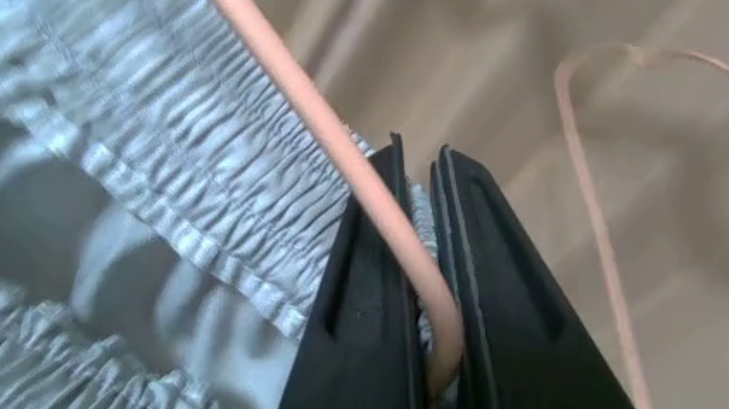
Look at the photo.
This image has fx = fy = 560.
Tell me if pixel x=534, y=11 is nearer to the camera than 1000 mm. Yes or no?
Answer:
yes
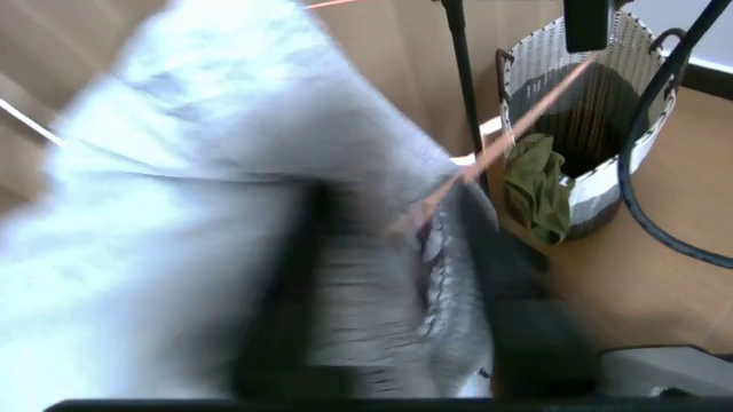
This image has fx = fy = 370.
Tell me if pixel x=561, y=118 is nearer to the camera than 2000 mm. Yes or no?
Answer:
yes
